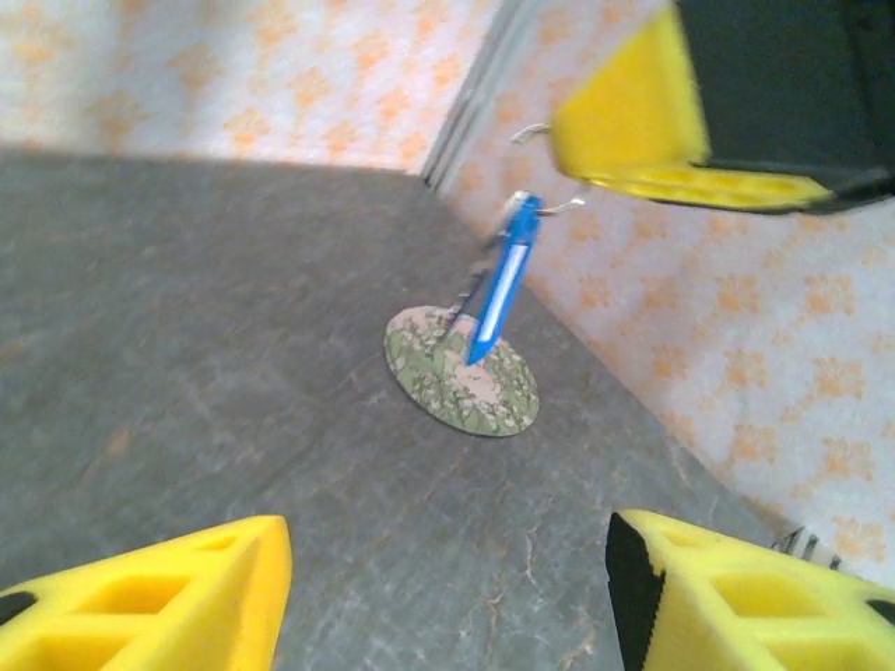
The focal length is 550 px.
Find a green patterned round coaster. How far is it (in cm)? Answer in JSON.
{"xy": [490, 397], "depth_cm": 56.0}
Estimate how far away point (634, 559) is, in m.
0.081
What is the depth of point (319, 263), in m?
0.596
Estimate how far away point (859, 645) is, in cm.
5.6
